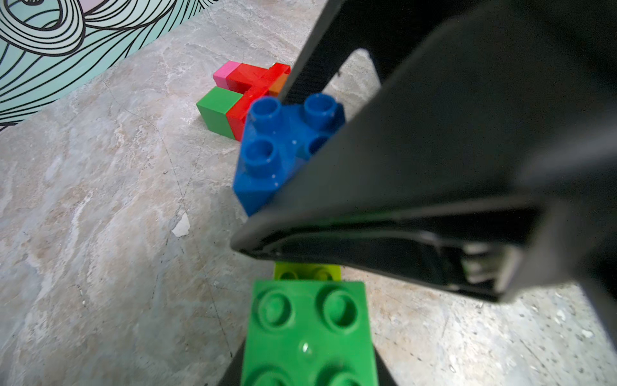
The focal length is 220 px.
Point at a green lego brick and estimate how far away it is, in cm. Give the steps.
Position in the image: (309, 344)
Opposite edges: (247, 333), (370, 333)
Size in the image = 370 - 247 = 123 px
Physical size ≈ 3.4 cm
Distance from the camera = focal length * physical size / size in the image = 220 * 3.4 / 123 = 6.1 cm
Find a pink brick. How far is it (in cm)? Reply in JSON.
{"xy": [230, 66], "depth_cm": 25.6}
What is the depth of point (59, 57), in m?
0.314
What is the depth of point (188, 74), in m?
0.314
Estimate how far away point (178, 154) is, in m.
0.229
